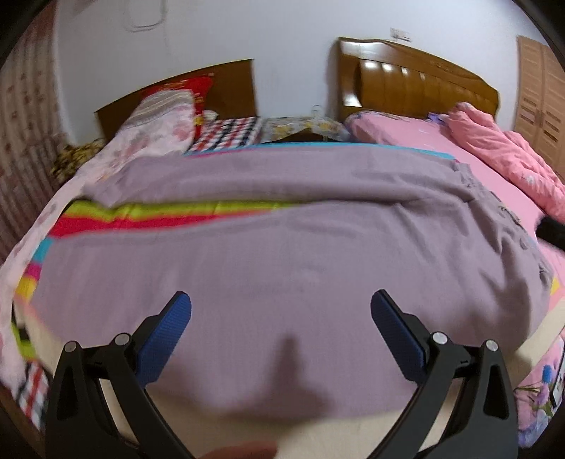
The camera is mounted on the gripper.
### what depth is pixel [361, 67] at
Say it as you would aloud.
Forty-three inches

### Compared with pixel [419, 310], is pixel [333, 183] closer to the camera? Reply YES or NO.
NO

### How far is the dark headboard @ [230, 84] from me, looking through this camera? Say it as you would aloud.
Fifty inches

### Point to the striped multicoloured cover.
[159, 215]

